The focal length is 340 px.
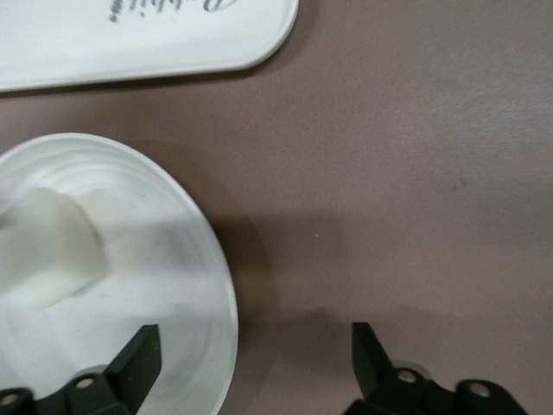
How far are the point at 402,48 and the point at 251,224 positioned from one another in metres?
0.12

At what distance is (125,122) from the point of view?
200 millimetres

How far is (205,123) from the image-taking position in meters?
0.19

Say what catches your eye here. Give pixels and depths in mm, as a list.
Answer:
- brown table (390, 173): 164 mm

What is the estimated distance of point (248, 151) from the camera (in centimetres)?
18.2

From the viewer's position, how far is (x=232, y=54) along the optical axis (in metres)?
0.18

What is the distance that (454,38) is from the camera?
15.2 cm

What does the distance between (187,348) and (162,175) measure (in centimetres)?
10.1

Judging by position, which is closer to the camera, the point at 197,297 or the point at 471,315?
the point at 471,315

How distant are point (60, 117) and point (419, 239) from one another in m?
0.23

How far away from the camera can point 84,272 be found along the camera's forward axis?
202 millimetres

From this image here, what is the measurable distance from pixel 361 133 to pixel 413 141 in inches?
0.98

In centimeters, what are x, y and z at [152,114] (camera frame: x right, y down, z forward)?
(-7.4, -5.5, 19.5)

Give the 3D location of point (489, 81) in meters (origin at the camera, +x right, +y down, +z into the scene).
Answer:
(0.096, -0.058, 0.150)

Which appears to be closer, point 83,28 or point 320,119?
point 320,119

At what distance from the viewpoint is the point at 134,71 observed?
7.53 inches

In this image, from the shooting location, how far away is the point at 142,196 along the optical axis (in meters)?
0.19
